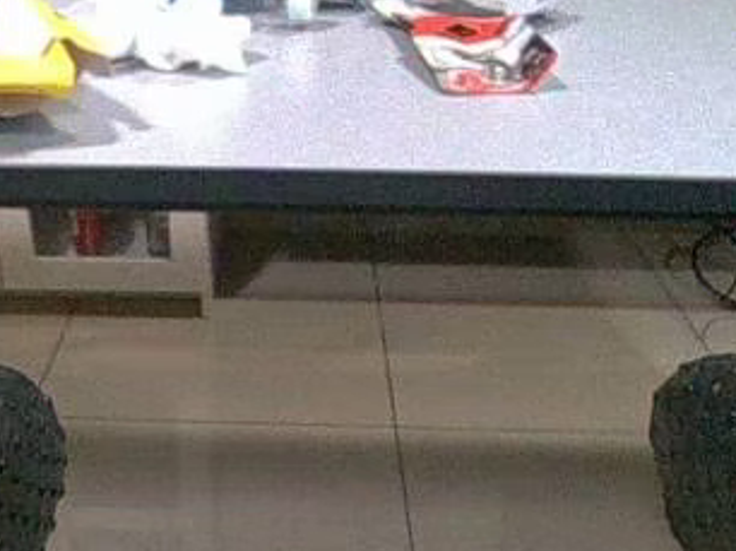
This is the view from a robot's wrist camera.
> Work out which of the point at (602, 157) and the point at (460, 13) is closer to the camera. Reply in plain English.
For the point at (602, 157) versus the point at (460, 13), closer to the camera is the point at (602, 157).
> Work out which of the point at (282, 30) and the point at (44, 27) is closer to the camera. Reply in plain English.
For the point at (282, 30) versus the point at (44, 27), closer to the camera is the point at (44, 27).
> Work out which of the point at (402, 415) and the point at (727, 150) is closer to the camera. Reply in plain English.
For the point at (402, 415) versus the point at (727, 150), closer to the camera is the point at (727, 150).
